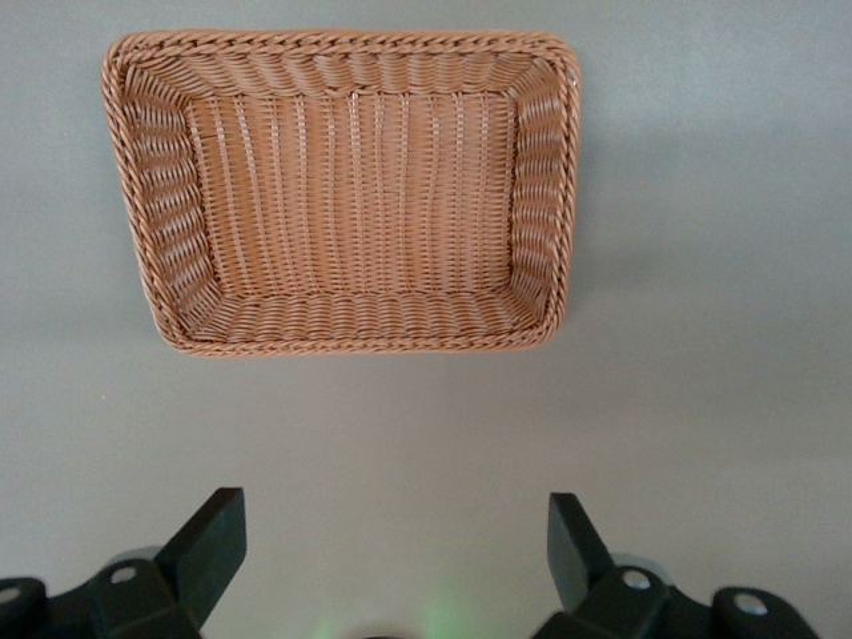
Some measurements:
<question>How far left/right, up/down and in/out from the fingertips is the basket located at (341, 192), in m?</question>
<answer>I can touch the basket located at (341, 192) with my fingertips by moving 0.068 m left, 0.152 m up and 0.299 m forward.</answer>
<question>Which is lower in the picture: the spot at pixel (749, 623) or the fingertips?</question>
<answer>In the picture, the spot at pixel (749, 623) appears lower than the fingertips.</answer>
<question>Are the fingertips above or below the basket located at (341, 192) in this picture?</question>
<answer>The fingertips appear below the basket located at (341, 192) in the picture.</answer>
